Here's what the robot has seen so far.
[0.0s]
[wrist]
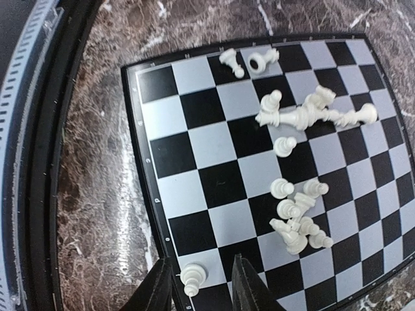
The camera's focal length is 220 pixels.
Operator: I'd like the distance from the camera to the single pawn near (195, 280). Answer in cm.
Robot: Roughly 14.0cm.
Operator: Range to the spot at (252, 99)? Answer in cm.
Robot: The depth is 17.7cm.
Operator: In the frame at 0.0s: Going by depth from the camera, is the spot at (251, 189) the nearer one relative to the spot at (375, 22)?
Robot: yes
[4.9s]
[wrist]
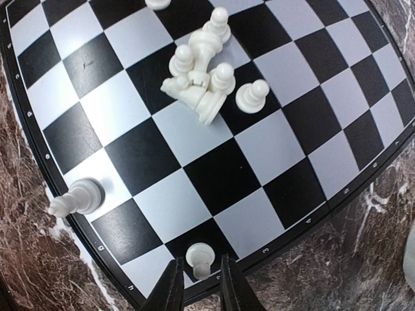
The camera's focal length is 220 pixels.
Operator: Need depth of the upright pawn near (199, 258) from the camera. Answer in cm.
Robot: The upright pawn near (199, 258) sits about 10.8cm away.
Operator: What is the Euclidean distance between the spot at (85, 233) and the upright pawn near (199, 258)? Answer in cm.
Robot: Around 6.8cm.
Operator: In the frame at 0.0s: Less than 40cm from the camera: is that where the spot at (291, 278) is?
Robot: yes
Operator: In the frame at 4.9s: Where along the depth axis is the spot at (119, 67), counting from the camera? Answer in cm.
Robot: The camera is 11.2cm from the spot at (119, 67).
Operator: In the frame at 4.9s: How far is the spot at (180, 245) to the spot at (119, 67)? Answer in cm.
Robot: They're about 10.5cm apart.
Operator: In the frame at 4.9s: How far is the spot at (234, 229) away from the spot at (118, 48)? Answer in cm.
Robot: Looks like 12.2cm.
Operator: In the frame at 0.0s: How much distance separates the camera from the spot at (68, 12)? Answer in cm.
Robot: 21.4cm, roughly.
